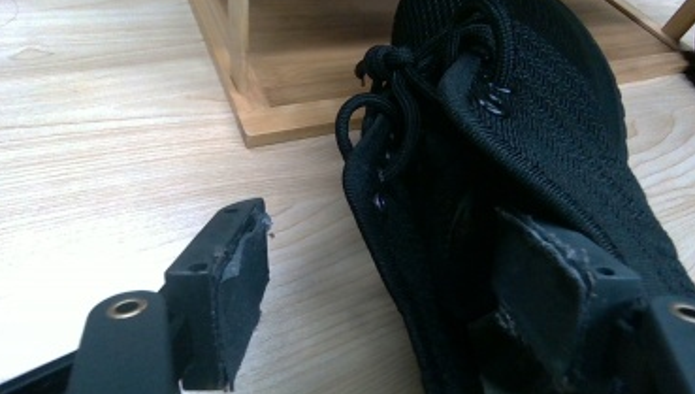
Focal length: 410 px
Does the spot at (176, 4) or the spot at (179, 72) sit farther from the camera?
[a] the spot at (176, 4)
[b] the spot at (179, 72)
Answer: a
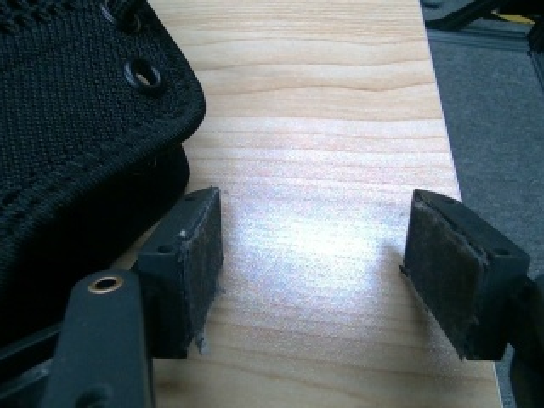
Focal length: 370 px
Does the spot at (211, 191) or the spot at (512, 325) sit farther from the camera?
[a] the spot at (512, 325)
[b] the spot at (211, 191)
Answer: b
